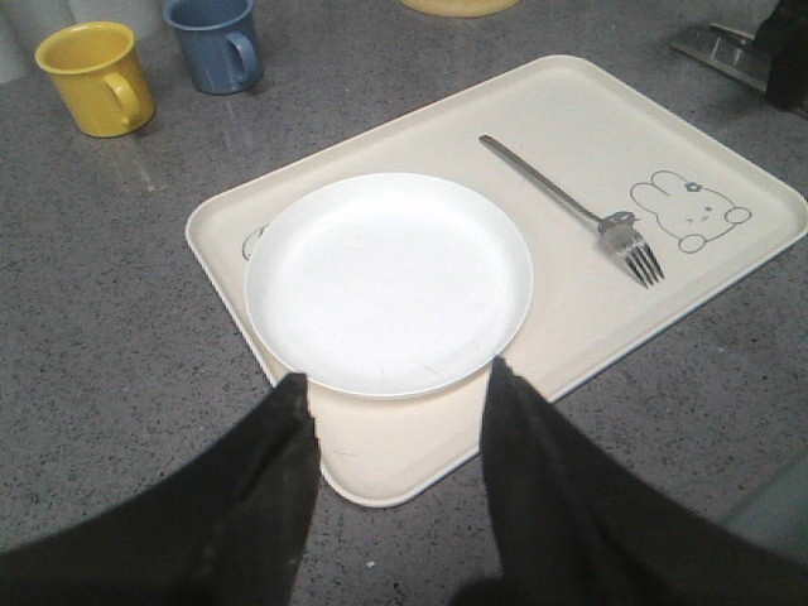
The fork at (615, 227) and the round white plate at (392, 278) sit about 0.154 m from each other.
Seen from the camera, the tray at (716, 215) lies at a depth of 0.440 m.
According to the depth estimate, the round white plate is 0.412 m from the camera.
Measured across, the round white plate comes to 0.181 m.
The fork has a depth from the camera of 0.418 m.
